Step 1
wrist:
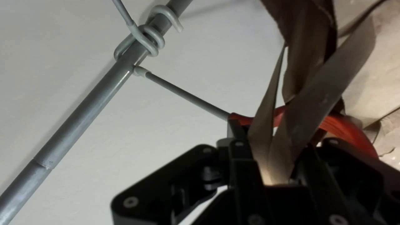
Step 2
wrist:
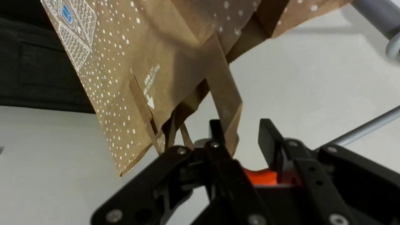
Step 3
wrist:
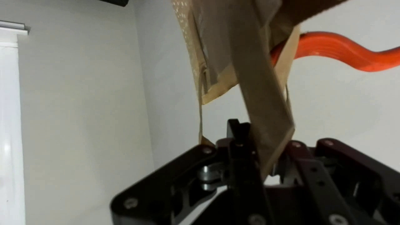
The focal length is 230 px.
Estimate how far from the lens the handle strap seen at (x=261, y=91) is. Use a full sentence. The handle strap seen at (x=261, y=91) sits 12.3 centimeters from the camera.
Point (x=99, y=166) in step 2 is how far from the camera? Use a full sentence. The z-distance from the camera to point (x=99, y=166) in step 2 is 126.0 centimeters.
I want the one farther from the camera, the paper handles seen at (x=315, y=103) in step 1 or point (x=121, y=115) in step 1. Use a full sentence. Between the paper handles seen at (x=315, y=103) in step 1 and point (x=121, y=115) in step 1, the object deeper in the scene is point (x=121, y=115) in step 1.
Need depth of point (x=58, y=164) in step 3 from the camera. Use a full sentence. Point (x=58, y=164) in step 3 sits 103.8 centimeters from the camera.
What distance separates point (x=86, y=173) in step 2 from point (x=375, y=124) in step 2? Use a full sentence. Taking depth into account, point (x=86, y=173) in step 2 and point (x=375, y=124) in step 2 are 129.5 centimeters apart.
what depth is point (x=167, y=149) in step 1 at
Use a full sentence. The distance from the camera to point (x=167, y=149) in step 1 comes out to 53.0 centimeters.
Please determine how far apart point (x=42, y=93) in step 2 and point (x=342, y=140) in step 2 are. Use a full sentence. The straight-line distance between point (x=42, y=93) in step 2 and point (x=342, y=140) in step 2 is 121.0 centimeters.
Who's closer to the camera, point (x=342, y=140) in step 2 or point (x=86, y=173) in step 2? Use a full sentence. Of point (x=342, y=140) in step 2 and point (x=86, y=173) in step 2, the camera is closer to point (x=342, y=140) in step 2.
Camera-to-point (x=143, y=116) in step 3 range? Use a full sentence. The z-distance from the camera to point (x=143, y=116) in step 3 is 129.3 centimeters.
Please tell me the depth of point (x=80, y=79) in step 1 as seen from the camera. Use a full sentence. Looking through the camera, point (x=80, y=79) in step 1 is about 43.7 centimeters away.
